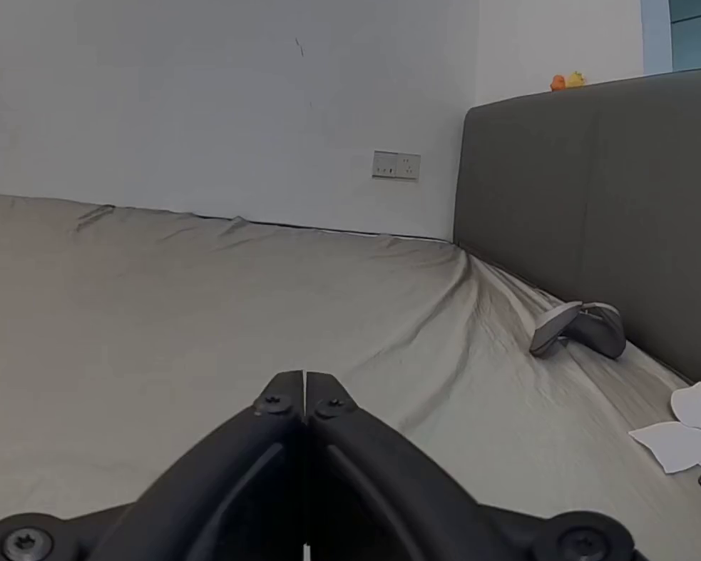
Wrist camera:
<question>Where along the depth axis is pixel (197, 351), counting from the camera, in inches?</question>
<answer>21.0 in from the camera.</answer>
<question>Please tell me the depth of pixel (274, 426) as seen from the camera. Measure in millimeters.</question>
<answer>Roughly 86 mm from the viewpoint.</answer>
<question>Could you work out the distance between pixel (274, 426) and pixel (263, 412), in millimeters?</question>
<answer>I'd say 6 mm.</answer>
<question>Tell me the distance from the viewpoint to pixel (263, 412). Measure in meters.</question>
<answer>Estimated at 0.090 m.</answer>
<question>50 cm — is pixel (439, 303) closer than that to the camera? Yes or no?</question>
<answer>no</answer>
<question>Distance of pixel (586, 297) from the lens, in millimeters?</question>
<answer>776 mm or so.</answer>
